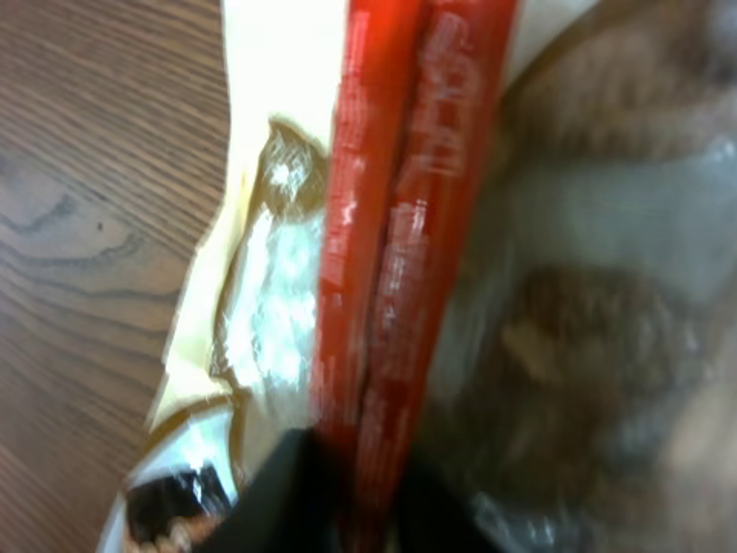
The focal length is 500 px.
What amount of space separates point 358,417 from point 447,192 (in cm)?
3.6

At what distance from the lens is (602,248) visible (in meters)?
0.097

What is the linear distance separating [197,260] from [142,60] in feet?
0.189

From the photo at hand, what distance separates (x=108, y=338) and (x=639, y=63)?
0.167 meters

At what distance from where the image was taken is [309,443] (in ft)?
0.276

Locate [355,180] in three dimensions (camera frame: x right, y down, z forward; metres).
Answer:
(-0.002, -0.014, 0.071)

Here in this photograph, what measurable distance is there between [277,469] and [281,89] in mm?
87

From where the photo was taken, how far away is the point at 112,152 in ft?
0.485

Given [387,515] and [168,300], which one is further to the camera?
[168,300]

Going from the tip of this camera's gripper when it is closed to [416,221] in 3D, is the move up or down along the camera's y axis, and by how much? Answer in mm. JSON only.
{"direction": "up", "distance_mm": 42}

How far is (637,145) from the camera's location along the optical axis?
92 mm

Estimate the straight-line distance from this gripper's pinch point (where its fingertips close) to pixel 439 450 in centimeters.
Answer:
2.1

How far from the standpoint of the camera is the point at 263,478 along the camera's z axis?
0.072m

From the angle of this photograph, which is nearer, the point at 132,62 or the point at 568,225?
the point at 568,225

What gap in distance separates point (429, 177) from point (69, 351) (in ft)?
0.531

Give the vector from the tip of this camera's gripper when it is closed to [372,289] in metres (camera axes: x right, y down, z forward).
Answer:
(0.003, -0.032, -0.022)

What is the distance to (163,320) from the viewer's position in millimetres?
153

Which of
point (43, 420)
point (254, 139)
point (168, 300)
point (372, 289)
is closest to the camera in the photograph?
point (372, 289)

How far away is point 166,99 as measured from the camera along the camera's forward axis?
5.33 inches

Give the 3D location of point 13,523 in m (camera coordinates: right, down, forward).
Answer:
(-0.159, 0.110, 0.218)

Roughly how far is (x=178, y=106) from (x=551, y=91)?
0.096m

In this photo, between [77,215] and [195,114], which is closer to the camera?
[195,114]

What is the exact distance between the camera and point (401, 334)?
7.4 centimetres

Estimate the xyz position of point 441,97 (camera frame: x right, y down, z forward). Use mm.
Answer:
(10, -25, 69)

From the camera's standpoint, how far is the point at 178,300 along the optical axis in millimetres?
148

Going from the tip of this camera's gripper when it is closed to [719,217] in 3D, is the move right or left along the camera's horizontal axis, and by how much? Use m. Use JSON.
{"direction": "right", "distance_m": 0.064}

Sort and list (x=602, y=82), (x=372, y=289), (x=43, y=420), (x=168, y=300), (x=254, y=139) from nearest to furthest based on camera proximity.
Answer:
1. (x=372, y=289)
2. (x=602, y=82)
3. (x=254, y=139)
4. (x=168, y=300)
5. (x=43, y=420)
